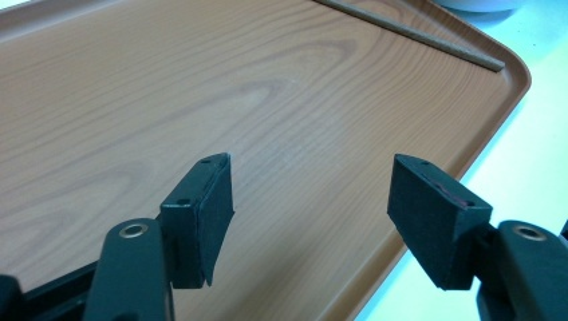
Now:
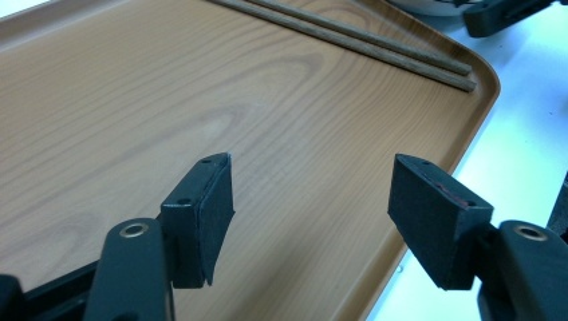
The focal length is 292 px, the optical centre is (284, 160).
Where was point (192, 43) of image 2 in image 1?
[235, 23]
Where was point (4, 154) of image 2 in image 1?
[70, 107]
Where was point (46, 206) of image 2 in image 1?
[103, 153]
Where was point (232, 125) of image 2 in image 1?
[269, 97]
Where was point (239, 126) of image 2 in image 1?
[276, 99]
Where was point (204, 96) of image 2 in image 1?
[245, 70]
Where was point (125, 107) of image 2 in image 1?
[173, 75]
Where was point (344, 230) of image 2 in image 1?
[371, 199]
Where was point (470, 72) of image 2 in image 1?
[502, 66]
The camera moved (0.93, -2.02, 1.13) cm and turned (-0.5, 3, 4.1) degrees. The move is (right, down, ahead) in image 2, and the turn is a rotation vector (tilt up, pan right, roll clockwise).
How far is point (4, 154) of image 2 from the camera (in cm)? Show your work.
In image 1: (70, 107)
Lens distortion: small
Corrected for the turn = (70, 107) rotated by (0.5, -3, -4.1) degrees = (42, 119)
Shift in x = 42 - 4 = 38 px
Pixels from centre = 42 - 284 = -242 px
Depth = (focal length × move right - pixels from centre × move ahead) / shift = (292 × 0.93 - (-242) × 1.13) / 38 = (271.56 - (-273.46)) / 38 = 545.02 / 38 = 14.3 cm
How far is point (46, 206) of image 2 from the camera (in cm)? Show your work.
In image 1: (103, 153)
Lens distortion: small
Corrected for the turn = (103, 153) rotated by (0.5, -3, -4.1) degrees = (81, 164)
Shift in y = 164 - 206 = -42 px
Pixels from centre = 164 - 160 = 4 px
Depth = (focal length × move down - pixels from centre × move ahead) / shift = (292 × (-2.02) - 4 × 1.13) / (-42) = (-589.84 - 4.52) / (-42) = -594.36 / (-42) = 14.2 cm
